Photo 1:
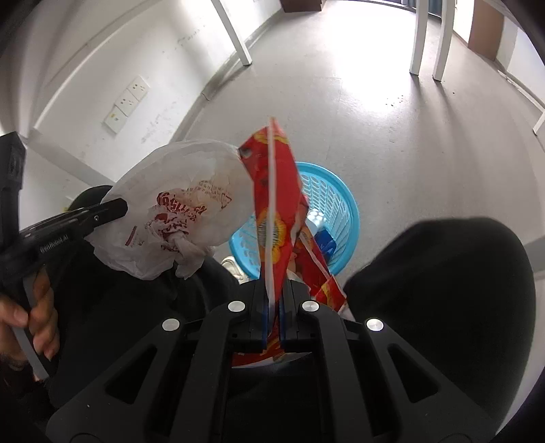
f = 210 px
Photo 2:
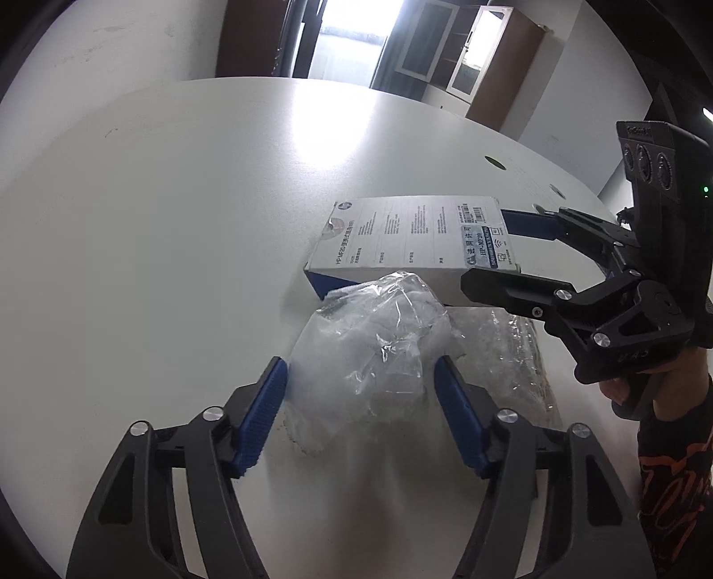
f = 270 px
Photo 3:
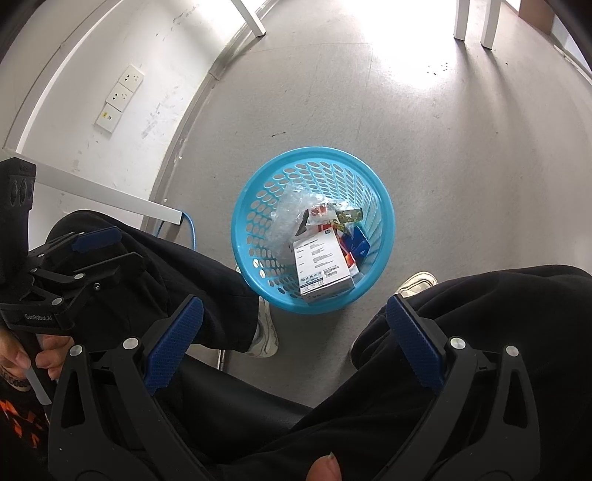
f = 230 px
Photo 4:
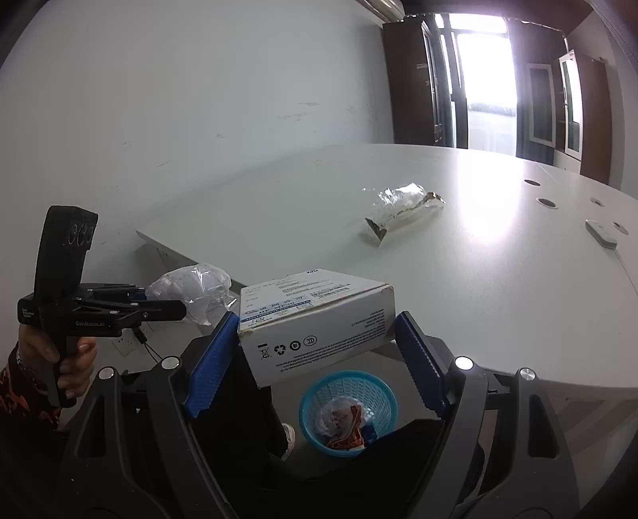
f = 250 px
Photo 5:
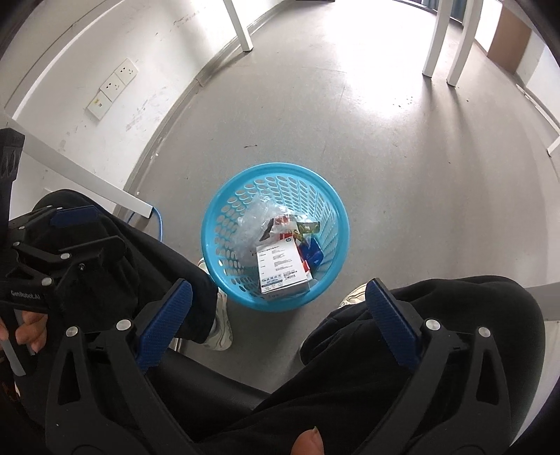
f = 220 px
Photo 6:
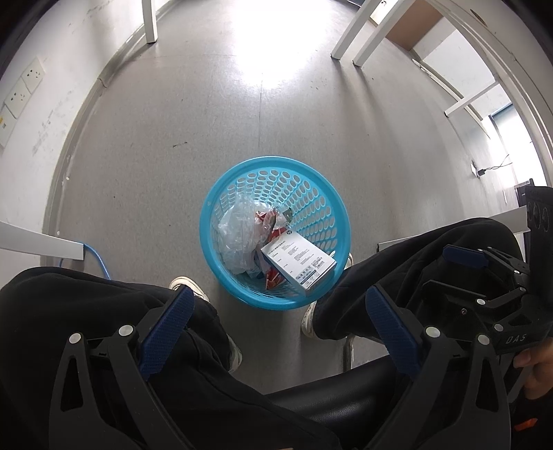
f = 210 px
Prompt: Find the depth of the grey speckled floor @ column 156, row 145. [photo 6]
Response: Looks like 0.538 m.

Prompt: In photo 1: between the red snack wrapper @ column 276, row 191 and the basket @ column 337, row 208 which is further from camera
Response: The more distant is the basket.

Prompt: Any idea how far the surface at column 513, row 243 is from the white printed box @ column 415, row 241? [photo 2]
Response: 0.212 m or so.

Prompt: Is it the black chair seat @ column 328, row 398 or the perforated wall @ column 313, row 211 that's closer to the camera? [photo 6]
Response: Closer: the black chair seat

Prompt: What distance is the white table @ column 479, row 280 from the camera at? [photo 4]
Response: Around 0.241 m.

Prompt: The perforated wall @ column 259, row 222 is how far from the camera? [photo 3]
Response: Close to 0.427 m.

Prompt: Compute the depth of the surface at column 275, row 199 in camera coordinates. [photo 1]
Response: The depth is 0.090 m.

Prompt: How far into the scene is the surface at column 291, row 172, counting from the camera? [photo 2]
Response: The surface at column 291, row 172 sits about 0.258 m away.

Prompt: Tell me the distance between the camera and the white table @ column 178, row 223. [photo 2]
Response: 0.179 m.

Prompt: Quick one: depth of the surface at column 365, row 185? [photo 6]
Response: 0.713 m or so.

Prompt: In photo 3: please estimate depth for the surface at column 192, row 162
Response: Close to 0.774 m.

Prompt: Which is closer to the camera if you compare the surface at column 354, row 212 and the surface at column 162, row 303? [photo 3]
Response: Closer: the surface at column 162, row 303

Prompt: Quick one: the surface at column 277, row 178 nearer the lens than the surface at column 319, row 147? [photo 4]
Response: Yes

